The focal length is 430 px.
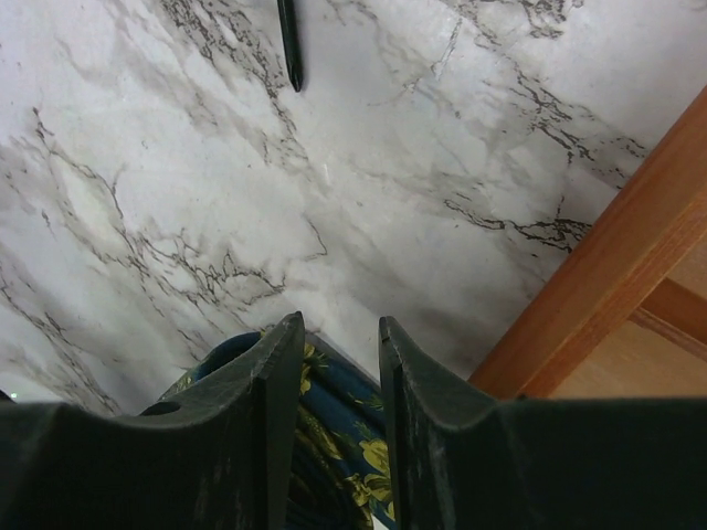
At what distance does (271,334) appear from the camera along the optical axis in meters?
0.124

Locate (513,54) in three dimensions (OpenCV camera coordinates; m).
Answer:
(0.045, -0.062, 0.124)

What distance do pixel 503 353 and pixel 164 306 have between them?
16.2 centimetres

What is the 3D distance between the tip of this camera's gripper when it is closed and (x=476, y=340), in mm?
51

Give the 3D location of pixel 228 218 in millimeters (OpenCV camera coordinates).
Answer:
(-54, -21, 182)

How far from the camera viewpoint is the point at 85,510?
38 millimetres

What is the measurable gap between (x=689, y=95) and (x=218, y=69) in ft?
0.493

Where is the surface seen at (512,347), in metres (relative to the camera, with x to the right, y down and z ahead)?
(0.049, 0.025, 0.137)

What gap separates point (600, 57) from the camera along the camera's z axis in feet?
0.385

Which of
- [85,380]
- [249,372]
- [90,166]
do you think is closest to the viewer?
[249,372]

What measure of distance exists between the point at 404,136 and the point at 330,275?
61mm

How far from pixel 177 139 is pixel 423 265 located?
113mm

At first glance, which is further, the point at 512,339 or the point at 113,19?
the point at 113,19

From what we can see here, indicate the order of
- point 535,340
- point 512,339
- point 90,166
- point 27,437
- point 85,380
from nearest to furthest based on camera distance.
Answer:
point 27,437, point 535,340, point 512,339, point 90,166, point 85,380

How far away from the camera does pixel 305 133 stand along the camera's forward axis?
0.156m

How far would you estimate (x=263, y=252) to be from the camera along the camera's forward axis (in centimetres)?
18.1

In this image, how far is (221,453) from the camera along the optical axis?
0.063m

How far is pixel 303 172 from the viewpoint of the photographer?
162mm

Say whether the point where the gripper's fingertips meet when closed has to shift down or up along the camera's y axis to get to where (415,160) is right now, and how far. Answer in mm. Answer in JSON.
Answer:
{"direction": "up", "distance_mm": 56}

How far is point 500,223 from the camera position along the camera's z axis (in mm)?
142

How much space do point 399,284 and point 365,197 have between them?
1.37 inches

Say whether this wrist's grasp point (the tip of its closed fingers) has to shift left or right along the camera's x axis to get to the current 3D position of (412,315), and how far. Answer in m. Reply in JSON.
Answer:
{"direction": "right", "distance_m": 0.027}

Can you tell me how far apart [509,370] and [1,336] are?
1.054ft

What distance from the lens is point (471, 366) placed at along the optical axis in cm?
16.3

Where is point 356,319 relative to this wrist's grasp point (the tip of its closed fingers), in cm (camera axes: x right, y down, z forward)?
(0.6, 0.1, 2.6)

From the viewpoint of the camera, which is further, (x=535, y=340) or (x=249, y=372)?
(x=535, y=340)
